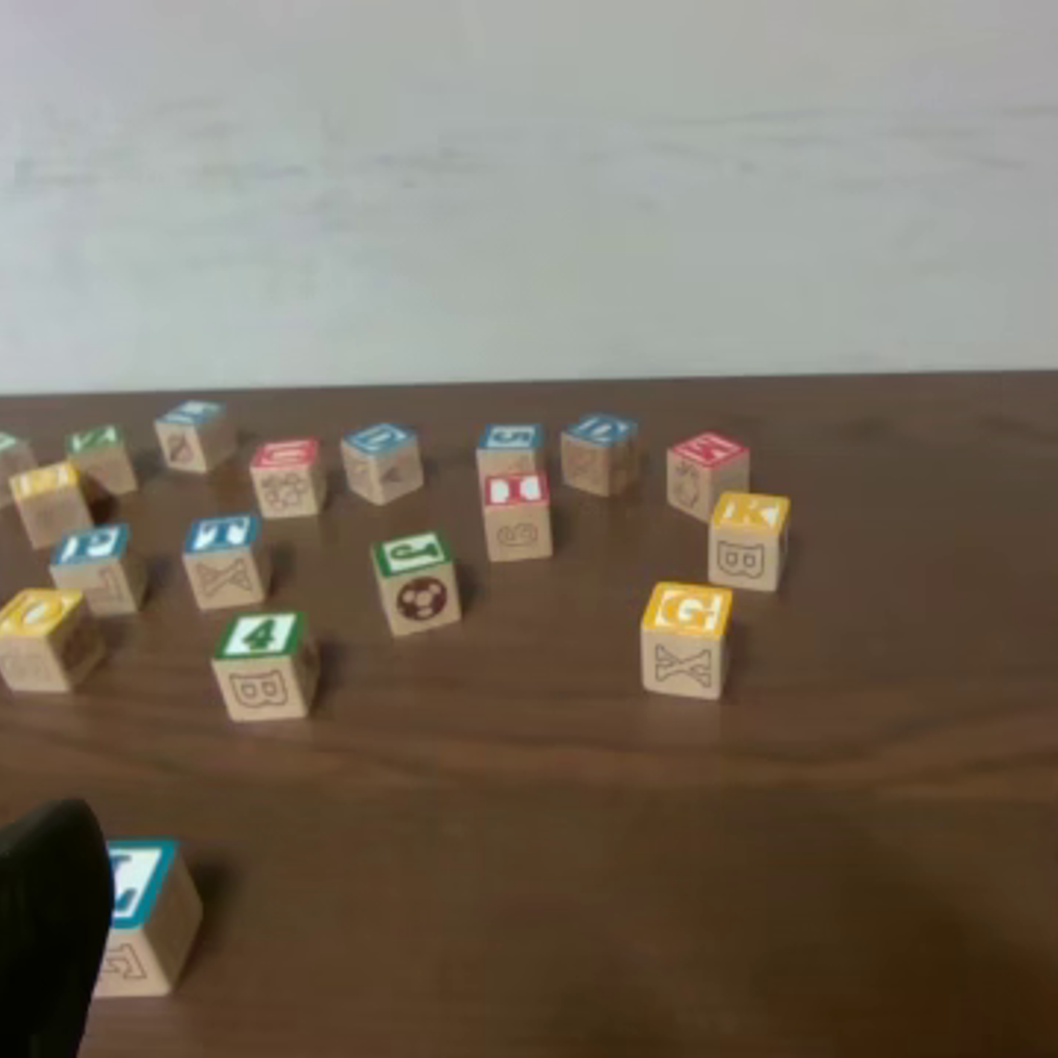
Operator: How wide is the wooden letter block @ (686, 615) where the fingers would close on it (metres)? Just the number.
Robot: 0.030
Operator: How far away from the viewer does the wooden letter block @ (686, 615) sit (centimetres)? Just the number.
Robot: 34.7
